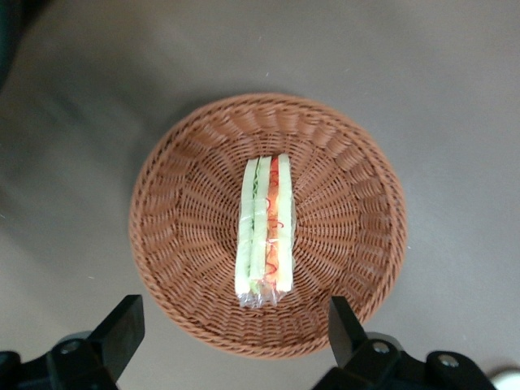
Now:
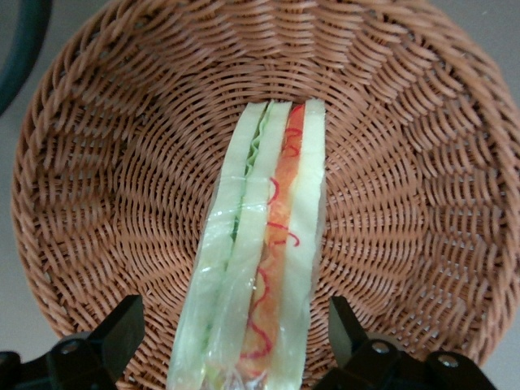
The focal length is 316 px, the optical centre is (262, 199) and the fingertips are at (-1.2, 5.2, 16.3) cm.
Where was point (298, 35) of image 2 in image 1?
[269, 123]
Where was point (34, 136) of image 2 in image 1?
[142, 196]
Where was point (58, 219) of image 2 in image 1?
[152, 238]
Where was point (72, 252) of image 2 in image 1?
[160, 256]
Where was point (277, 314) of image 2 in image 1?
[277, 256]
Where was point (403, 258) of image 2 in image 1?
[349, 232]
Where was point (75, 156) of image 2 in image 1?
[159, 202]
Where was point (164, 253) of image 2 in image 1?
[211, 251]
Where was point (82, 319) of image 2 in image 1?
[171, 295]
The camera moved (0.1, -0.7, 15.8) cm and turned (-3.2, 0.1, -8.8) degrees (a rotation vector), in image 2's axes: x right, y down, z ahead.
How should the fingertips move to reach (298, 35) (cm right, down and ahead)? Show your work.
Match in image 1: (269, 123)
Lens distortion: small
Corrected for the turn = (269, 123) rotated by (3.2, -0.1, 8.8) degrees = (282, 106)
Shift in y = 106 - 35 = 71 px
Pixels from centre = 106 - 199 = -93 px
Depth = (focal length * move down - pixels from centre * move ahead) / shift = (316 * (-0.7) - (-93) * 15.8) / 71 = (-221.2 - (-1469.4)) / 71 = 1248.2 / 71 = 17.6 cm
Right of the camera = (x - centre x) * depth / focal length = (298 - 262) * 17.6 / 316 = 2.0 cm
Down from the camera = (y - centre y) * depth / focal length = (35 - 199) * 17.6 / 316 = -9.1 cm
Offset = (right, down, depth) - fingertips = (2.0, -9.1, 17.6) - (-1.2, 5.2, 16.3) = (3.2, -14.3, 1.3) cm
If I closed now, would that point be between the fingertips? no
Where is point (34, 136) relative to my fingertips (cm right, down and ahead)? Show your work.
Match in image 1: (142, 196)
Lens distortion: small
Corrected for the turn = (142, 196) rotated by (3.2, -0.1, 8.8) degrees = (144, 160)
Shift in x = 144 - 34 = 110 px
Pixels from centre = 144 - 262 = -118 px
Depth = (focal length * move right - pixels from centre * move ahead) / shift = (316 * 0.1 - (-118) * 15.8) / 110 = (31.6 - (-1864.4)) / 110 = 1896 / 110 = 17.2 cm
Right of the camera = (x - centre x) * depth / focal length = (34 - 262) * 17.2 / 316 = -12.4 cm
Down from the camera = (y - centre y) * depth / focal length = (136 - 199) * 17.2 / 316 = -3.4 cm
Offset = (right, down, depth) - fingertips = (-12.4, -3.4, 17.2) - (-1.2, 5.2, 16.3) = (-11.2, -8.6, 0.9) cm
If I closed now, would that point be between the fingertips? no
